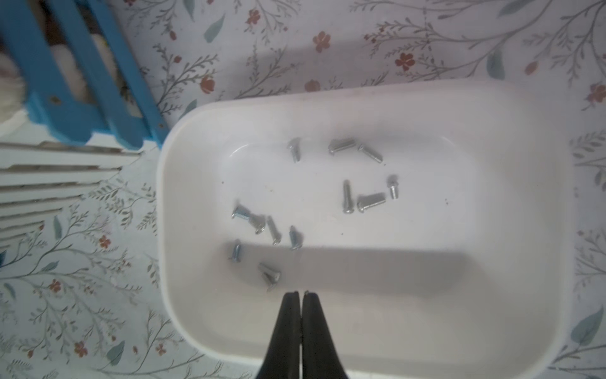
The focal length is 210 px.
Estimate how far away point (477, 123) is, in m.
0.14
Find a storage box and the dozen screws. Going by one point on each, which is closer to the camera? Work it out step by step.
Storage box: at (531, 213), depth ≈ 12.5 cm
Dozen screws: at (370, 201), depth ≈ 18.4 cm
Compare the depths: 12.5 < 18.4
Answer: storage box
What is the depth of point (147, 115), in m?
0.20
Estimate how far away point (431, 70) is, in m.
0.18
